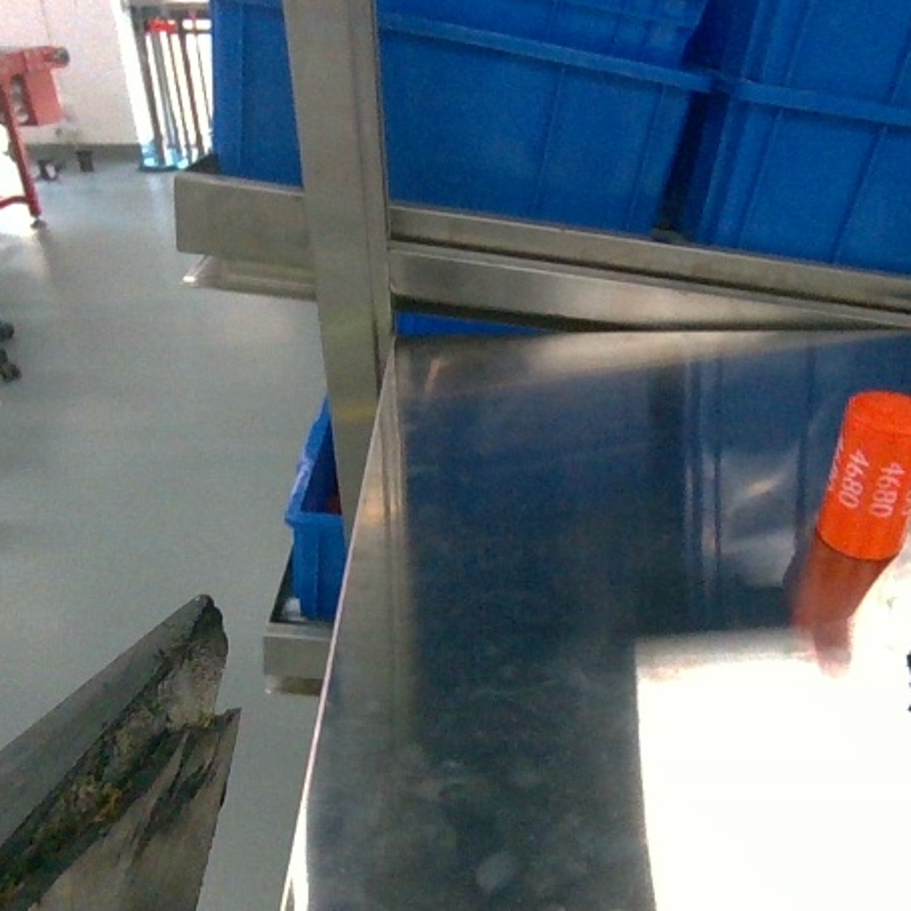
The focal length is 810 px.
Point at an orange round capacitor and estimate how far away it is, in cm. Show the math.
Location: (889, 435)
Edges: (854, 555), (900, 395)
Apparent size = sqrt((900 - 854)**2 + (555 - 395)**2) = 166 px
Physical size ~ 9.1 cm
Distance from the camera = focal length * physical size / apparent size = 810 * 9.1 / 166 = 44.4 cm
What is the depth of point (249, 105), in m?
0.730
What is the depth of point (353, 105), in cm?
62.1
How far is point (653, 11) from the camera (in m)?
0.729
